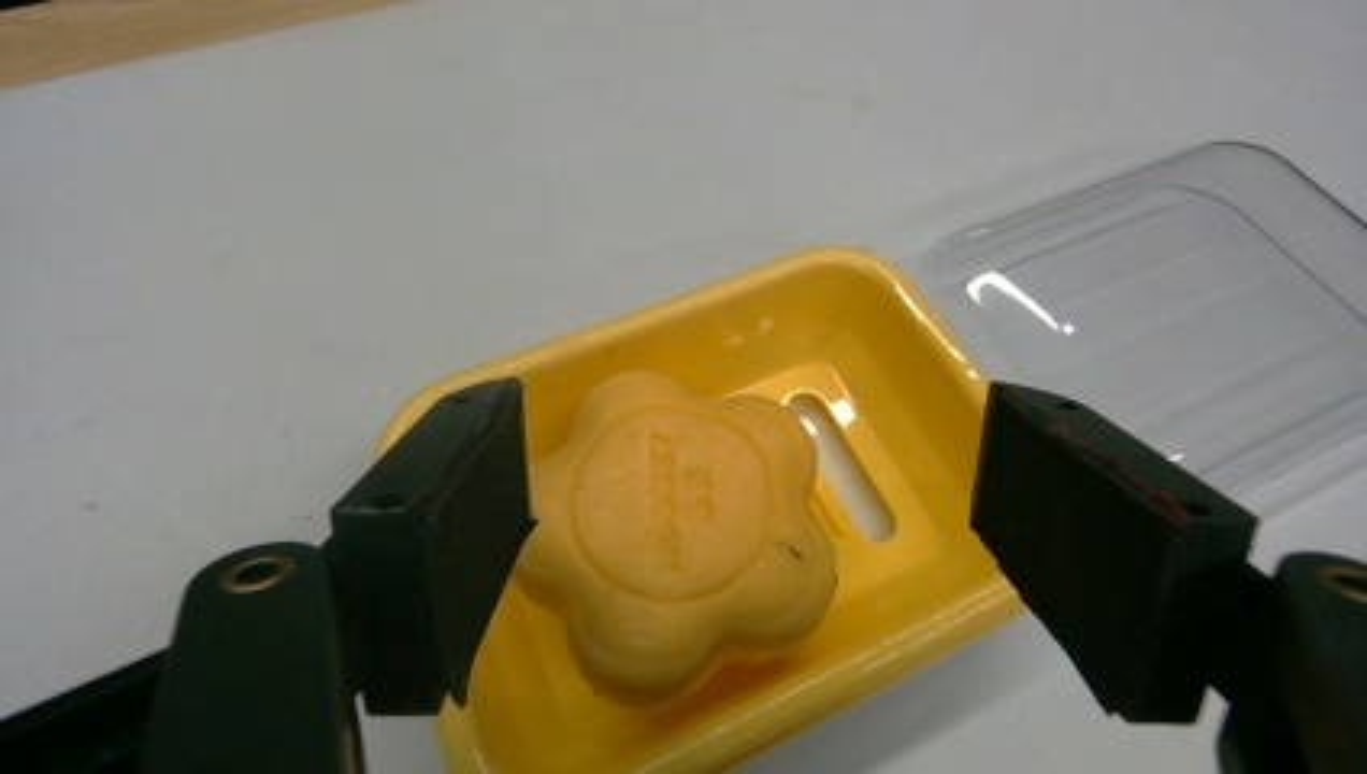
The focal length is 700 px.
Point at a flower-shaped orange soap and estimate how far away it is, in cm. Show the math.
Location: (675, 556)
Opposite edges: (641, 375), (696, 686)
Span in pixels = sqrt((696 - 641)**2 + (686 - 375)**2) = 316 px
Real span ~ 5.9 cm
Depth = focal length * real span / span in pixels = 700 * 5.9 / 316 = 13.1 cm
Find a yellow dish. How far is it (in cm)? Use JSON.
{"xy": [810, 333], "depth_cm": 18.1}
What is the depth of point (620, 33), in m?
0.267
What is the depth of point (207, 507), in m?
0.170
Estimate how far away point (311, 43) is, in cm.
25.8
